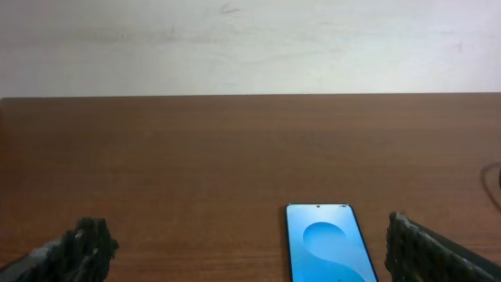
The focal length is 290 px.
### fingers to the phone how far
(in centimetres)
20.6 cm

